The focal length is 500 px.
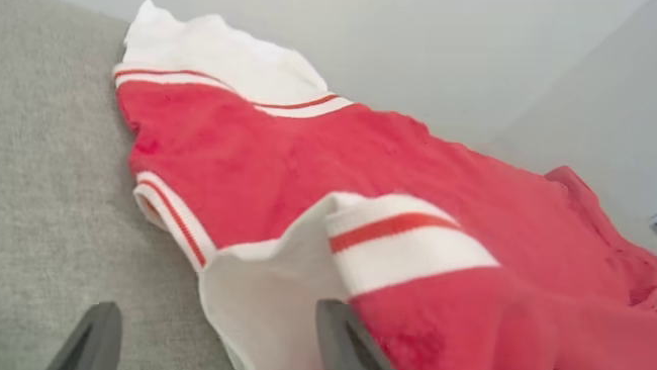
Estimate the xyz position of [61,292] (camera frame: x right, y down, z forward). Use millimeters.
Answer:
(-87, 35, 147)

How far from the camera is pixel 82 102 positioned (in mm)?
220

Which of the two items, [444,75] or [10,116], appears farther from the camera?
[444,75]

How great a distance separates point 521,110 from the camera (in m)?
0.731

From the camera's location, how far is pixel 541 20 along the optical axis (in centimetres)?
62.0

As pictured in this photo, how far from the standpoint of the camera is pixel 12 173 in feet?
0.554

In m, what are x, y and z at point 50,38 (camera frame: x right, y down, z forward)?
(-0.144, -0.078, 0.240)

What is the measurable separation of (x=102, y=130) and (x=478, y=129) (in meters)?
0.595

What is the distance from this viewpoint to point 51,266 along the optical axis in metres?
0.151

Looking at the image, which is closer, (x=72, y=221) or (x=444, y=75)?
(x=72, y=221)

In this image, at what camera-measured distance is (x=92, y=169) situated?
193 mm

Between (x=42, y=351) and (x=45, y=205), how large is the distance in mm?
59

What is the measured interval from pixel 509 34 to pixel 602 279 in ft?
1.007

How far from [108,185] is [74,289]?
0.179 ft

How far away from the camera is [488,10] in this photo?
0.578 meters

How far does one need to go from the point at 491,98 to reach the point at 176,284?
592 millimetres

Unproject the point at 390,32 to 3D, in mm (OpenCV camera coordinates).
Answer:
(61, -157, 546)

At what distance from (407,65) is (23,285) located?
51.1 cm

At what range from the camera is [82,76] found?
0.767 ft

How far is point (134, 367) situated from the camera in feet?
0.473
